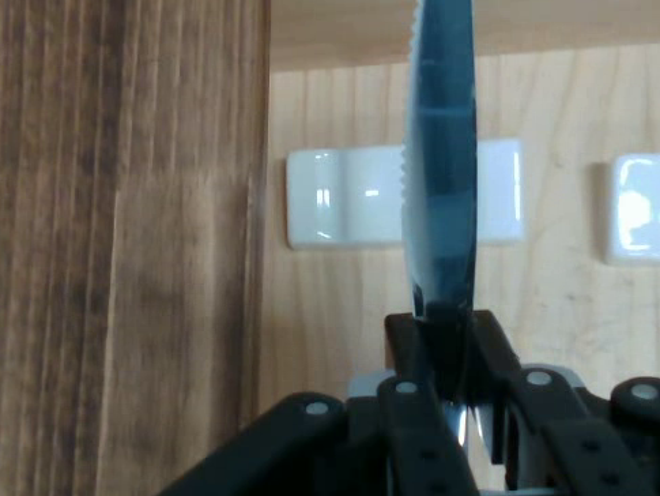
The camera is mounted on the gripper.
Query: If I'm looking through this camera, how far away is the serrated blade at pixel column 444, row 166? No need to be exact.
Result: 17 cm.
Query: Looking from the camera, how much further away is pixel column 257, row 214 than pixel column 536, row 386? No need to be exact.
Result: 13 cm.
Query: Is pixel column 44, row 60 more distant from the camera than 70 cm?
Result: No.
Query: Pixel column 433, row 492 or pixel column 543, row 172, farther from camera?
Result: Pixel column 543, row 172.
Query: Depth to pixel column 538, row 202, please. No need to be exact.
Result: 36 cm.
